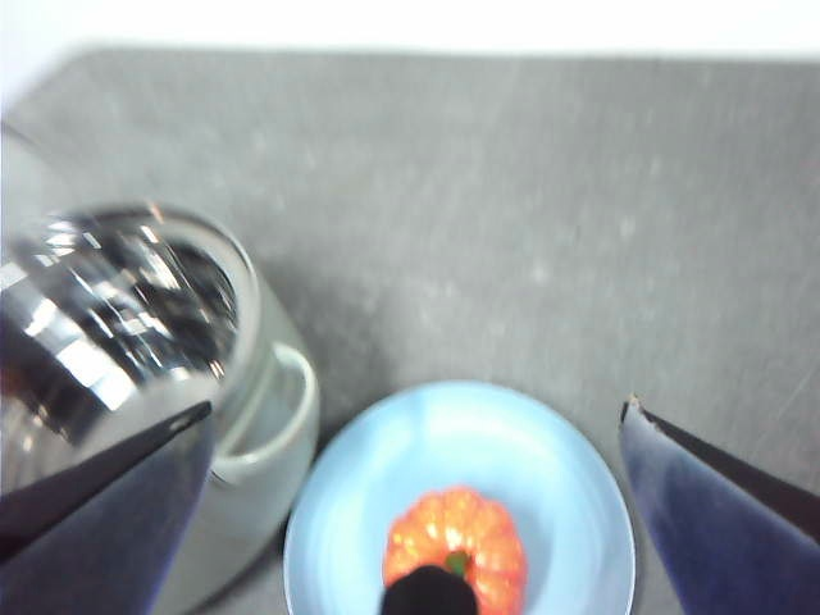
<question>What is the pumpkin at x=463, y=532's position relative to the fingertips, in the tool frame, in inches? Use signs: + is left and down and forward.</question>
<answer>-0.9, +5.7, +4.8</answer>
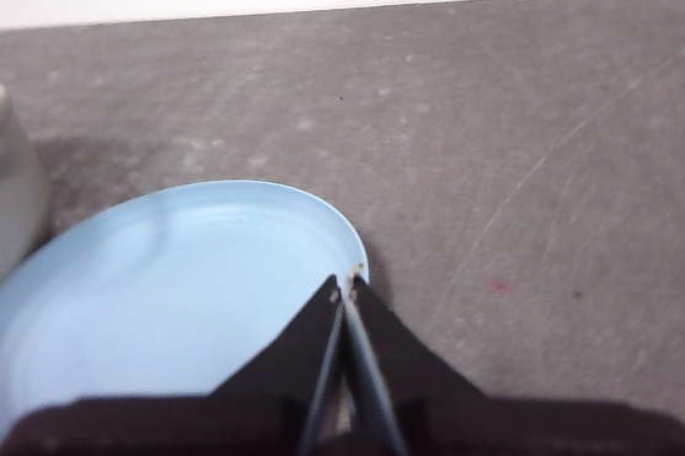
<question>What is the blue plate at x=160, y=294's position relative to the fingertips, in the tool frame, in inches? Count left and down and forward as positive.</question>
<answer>+4.1, +4.0, +6.1</answer>
